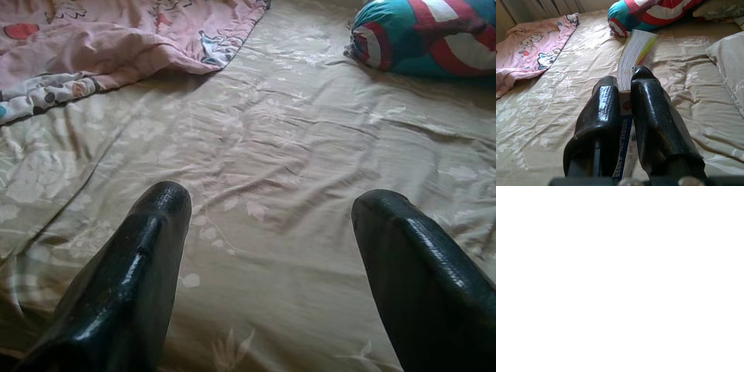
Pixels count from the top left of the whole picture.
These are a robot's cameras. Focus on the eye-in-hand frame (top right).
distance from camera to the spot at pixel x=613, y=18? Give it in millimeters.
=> 854 mm
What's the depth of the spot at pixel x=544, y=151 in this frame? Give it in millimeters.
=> 496 mm
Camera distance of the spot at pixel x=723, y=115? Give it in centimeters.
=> 45.5 cm
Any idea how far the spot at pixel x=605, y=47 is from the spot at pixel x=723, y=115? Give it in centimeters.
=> 67.1 cm
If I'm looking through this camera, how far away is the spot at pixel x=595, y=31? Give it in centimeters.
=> 108.3 cm
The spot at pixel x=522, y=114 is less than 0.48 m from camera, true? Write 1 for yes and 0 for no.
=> 0
